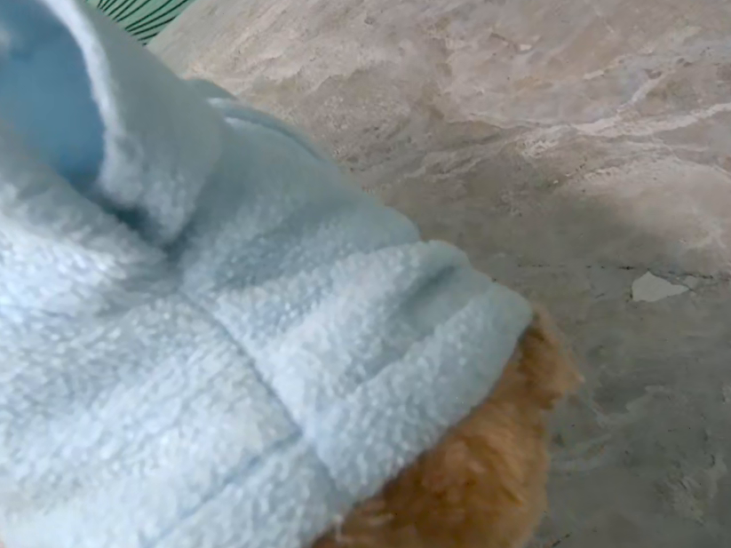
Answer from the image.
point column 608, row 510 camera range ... 0.238m
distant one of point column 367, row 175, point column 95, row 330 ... Point column 367, row 175
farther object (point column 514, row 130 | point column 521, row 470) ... Point column 514, row 130
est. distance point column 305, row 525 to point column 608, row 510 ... 0.201m
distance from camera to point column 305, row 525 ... 0.073m
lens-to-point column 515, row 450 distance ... 0.096m
